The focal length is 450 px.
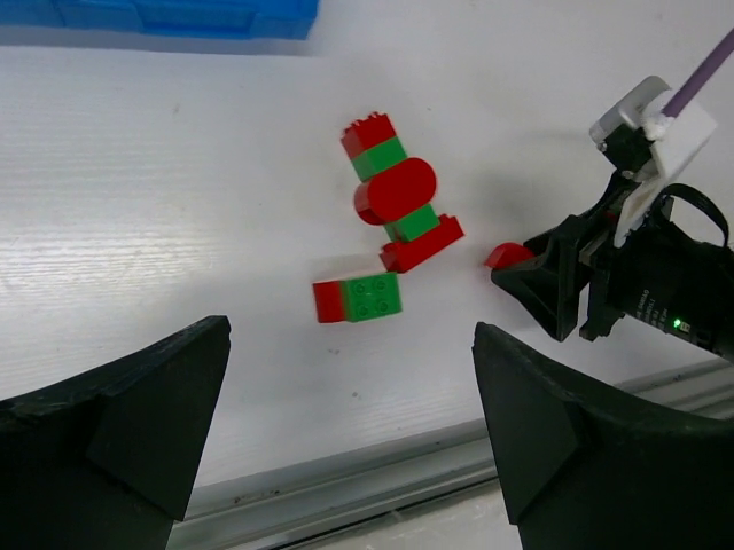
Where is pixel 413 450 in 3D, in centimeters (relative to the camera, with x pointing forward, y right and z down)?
(38.7, 4.0, 14.8)

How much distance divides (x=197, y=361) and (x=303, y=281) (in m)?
0.227

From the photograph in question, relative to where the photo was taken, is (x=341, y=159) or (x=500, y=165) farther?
(x=500, y=165)

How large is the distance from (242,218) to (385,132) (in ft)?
0.413

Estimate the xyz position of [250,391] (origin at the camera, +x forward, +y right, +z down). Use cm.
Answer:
(33.4, -8.6, 8.3)

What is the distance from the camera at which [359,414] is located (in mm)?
366

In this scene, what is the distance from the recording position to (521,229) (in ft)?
1.402

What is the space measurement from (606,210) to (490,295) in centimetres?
16.2

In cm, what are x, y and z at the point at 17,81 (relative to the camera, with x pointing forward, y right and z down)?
(28.2, -22.1, -12.5)

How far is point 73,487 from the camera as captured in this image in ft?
0.236

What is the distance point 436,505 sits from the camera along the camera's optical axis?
0.392 meters

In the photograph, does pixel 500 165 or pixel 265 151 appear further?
pixel 500 165

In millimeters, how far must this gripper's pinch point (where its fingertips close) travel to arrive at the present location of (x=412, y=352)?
243

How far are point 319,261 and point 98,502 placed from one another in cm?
28.1

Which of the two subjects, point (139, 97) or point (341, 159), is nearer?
point (139, 97)

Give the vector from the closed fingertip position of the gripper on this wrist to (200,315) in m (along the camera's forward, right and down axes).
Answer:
(0.172, -0.113, 0.010)

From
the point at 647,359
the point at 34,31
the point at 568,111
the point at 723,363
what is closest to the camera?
the point at 34,31

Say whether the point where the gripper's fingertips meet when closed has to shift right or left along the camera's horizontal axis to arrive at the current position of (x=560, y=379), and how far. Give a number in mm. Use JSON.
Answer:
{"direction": "right", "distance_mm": 46}

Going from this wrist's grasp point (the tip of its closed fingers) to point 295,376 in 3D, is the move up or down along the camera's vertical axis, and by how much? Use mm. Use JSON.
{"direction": "down", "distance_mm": 58}

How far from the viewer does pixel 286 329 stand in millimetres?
344

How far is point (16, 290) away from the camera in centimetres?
28.1

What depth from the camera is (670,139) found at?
216 millimetres

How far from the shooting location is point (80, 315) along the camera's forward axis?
0.294m

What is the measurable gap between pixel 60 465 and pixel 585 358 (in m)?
0.477

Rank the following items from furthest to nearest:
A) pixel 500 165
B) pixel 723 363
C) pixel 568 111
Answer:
pixel 723 363, pixel 568 111, pixel 500 165

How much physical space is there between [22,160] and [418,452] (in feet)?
1.188

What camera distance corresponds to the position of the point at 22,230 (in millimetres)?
282
